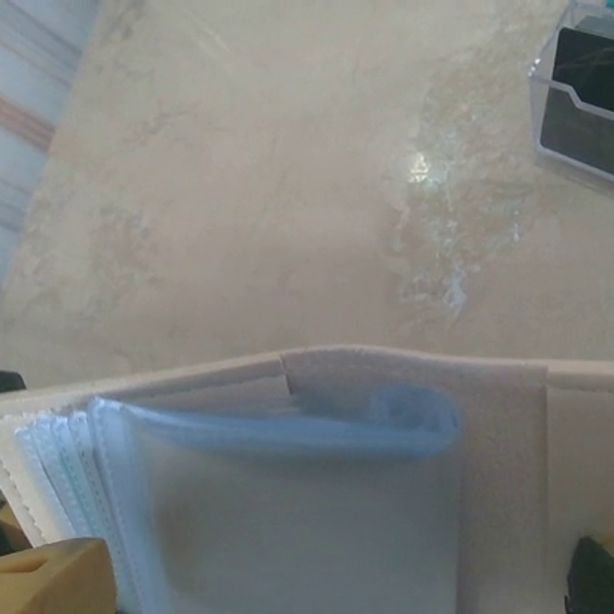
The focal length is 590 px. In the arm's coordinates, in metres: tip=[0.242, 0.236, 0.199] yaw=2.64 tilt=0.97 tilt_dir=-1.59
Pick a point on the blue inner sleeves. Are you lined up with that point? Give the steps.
Blue inner sleeves: pixel (298, 552)
Going straight down, the gripper lands at: (356, 566)
Offset right in the picture ≈ -0.010 m
Offset up in the picture ≈ 0.003 m
Picture right, in the arm's axes = (cos(yaw), sin(yaw)) = (cos(2.64), sin(2.64)) = (-0.877, 0.481)
Picture up, in the arm's axes = (-sin(yaw), cos(yaw)) = (-0.481, -0.877)
Move = offset right * picture right + offset up * picture up = -0.010 * (-0.877, 0.481) + 0.003 * (-0.481, -0.877) = (0.007, -0.007) m
Target = tip + move = (0.242, 0.236) + (0.007, -0.007) = (0.249, 0.229) m
Length of the move = sqrt(0.007^2 + (-0.007)^2) = 0.010 m
Lined up (within 0.02 m)? 0.010 < 0.02, so yes
